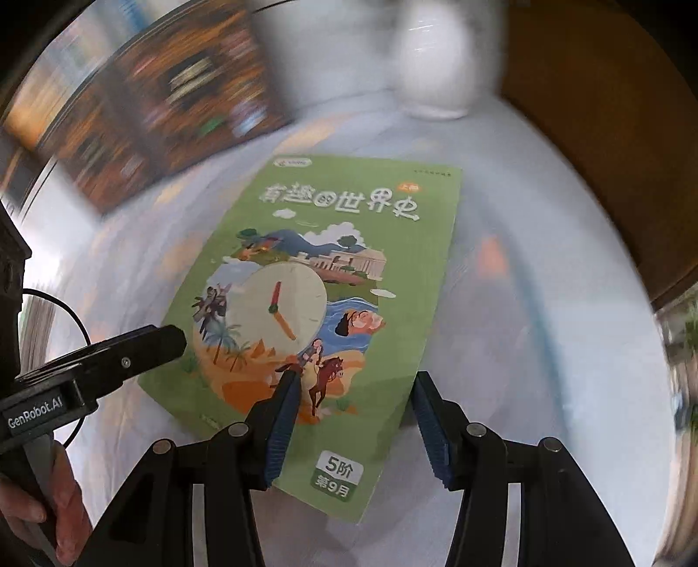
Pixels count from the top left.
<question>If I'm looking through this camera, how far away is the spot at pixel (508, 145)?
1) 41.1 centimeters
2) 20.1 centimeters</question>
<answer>2)</answer>
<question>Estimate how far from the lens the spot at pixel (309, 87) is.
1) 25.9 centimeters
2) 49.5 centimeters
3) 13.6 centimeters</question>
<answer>1)</answer>
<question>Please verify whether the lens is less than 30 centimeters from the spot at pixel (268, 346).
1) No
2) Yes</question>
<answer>2)</answer>
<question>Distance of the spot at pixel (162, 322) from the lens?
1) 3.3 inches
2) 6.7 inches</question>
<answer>2)</answer>
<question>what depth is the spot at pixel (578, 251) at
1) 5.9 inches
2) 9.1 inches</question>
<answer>1)</answer>
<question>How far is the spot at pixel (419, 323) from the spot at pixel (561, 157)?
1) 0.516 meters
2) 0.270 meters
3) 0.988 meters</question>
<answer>2)</answer>
